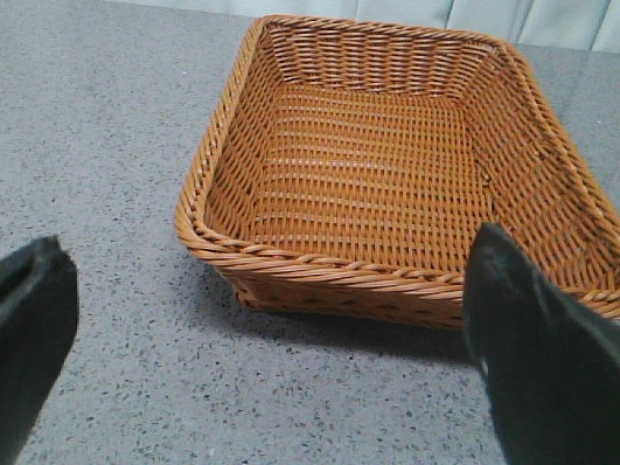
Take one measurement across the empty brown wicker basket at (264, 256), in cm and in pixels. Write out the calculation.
Actual size ≈ 24.0 cm
Opposite edges: (197, 152), (603, 195)
Size in the image = √((603 − 197)² + (195 − 152)²) = 408 px
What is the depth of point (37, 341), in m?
0.09
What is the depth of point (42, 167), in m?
0.43
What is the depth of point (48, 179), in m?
0.41
